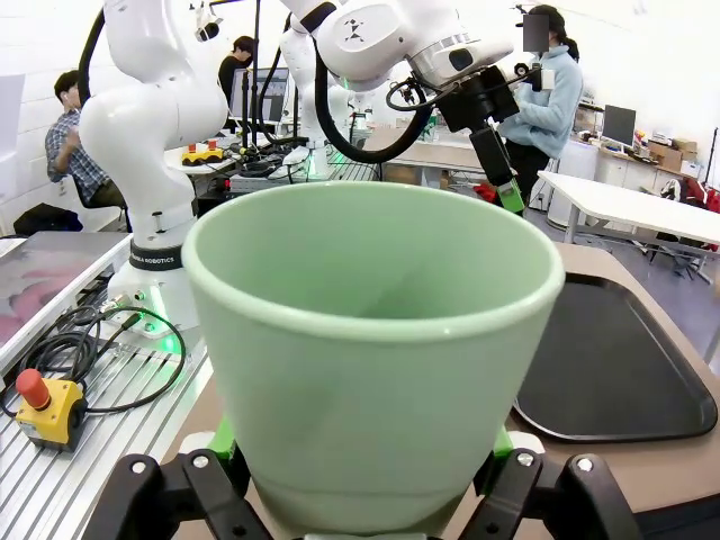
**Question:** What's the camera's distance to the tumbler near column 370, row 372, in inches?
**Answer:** 2

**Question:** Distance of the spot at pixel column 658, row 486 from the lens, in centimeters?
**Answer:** 25

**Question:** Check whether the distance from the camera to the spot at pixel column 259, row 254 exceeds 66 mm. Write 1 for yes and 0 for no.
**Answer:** 1

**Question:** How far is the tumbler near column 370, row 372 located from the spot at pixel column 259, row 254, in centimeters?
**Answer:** 6

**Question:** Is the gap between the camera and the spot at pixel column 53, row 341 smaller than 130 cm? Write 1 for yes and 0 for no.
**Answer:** 1

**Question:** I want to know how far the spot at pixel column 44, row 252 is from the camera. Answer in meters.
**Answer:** 0.76

